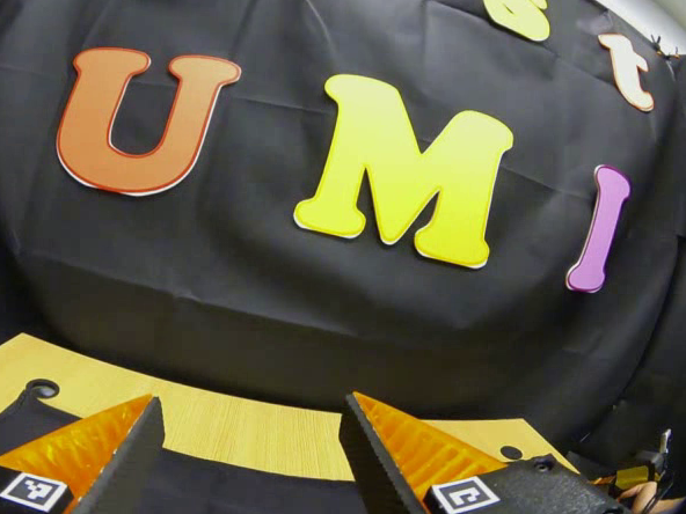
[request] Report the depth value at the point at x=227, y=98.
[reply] 520 millimeters
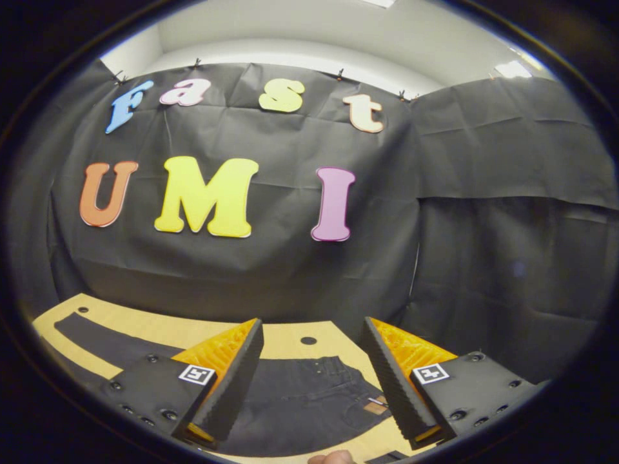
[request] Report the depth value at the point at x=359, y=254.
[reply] 764 millimeters
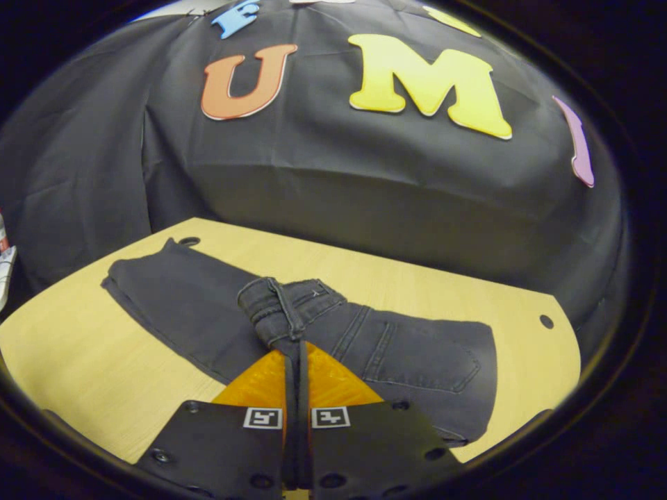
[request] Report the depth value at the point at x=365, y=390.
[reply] 84 millimeters
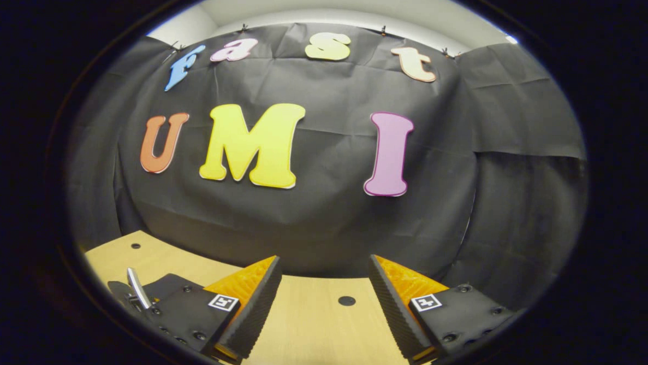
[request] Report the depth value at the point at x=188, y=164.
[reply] 471 millimeters
